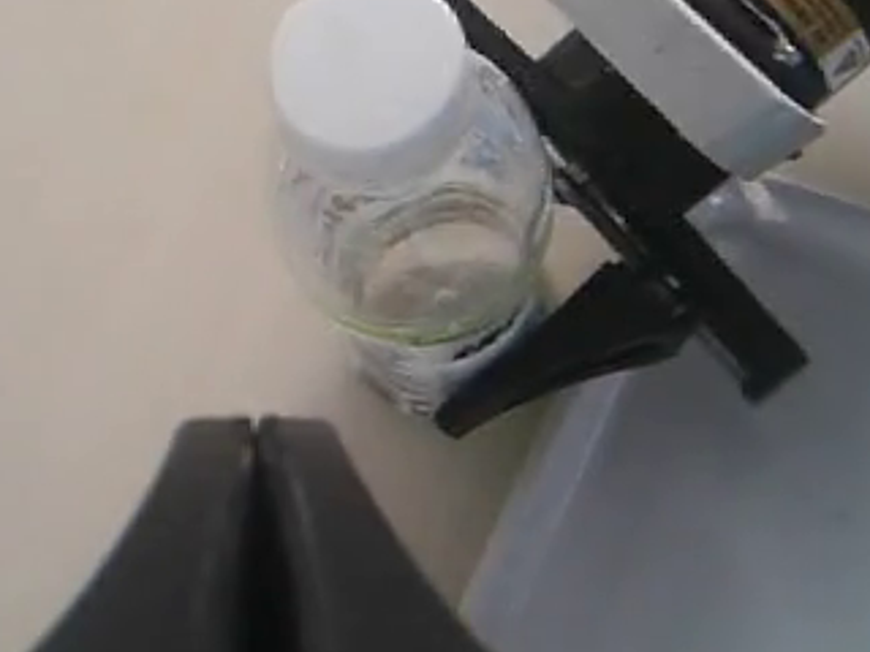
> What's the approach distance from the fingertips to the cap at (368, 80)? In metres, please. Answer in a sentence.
In the gripper's forward direction, the gap from the tips to the cap at (368, 80) measures 0.135 metres.
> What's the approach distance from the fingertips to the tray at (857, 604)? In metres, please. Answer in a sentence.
In the gripper's forward direction, the gap from the tips to the tray at (857, 604) measures 0.227 metres.
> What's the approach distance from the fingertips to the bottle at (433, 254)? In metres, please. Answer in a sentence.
In the gripper's forward direction, the gap from the tips to the bottle at (433, 254) measures 0.174 metres.
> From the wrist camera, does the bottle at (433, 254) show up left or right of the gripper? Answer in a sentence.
With respect to the fingers, the bottle at (433, 254) is located on the right.
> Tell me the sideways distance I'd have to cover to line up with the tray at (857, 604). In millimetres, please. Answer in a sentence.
The TCP must translate sideways to align with the tray at (857, 604), by 177 millimetres right.
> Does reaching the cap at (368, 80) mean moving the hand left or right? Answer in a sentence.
With the gripper as reference, the cap at (368, 80) sits to the right.
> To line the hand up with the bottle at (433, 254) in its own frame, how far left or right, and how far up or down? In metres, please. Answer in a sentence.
To center the bottle at (433, 254) on the tool axis, the gripper moves 0.039 metres right and 0.053 metres down.
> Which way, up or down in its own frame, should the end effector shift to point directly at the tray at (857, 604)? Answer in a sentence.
For pointing at the tray at (857, 604), the required vertical shift in gripper coordinates is down.
